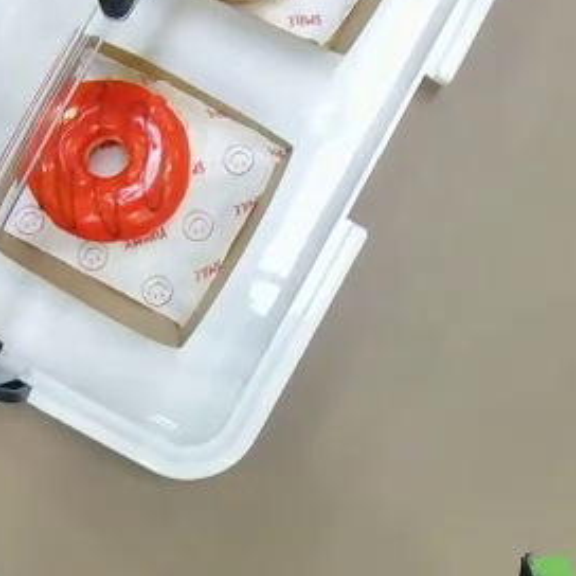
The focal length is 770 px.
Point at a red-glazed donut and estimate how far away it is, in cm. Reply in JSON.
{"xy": [106, 113], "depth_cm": 40.0}
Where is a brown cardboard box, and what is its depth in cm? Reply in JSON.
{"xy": [126, 310], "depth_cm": 42.9}
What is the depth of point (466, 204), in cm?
44.9
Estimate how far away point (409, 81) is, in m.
0.420
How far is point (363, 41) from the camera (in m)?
0.425
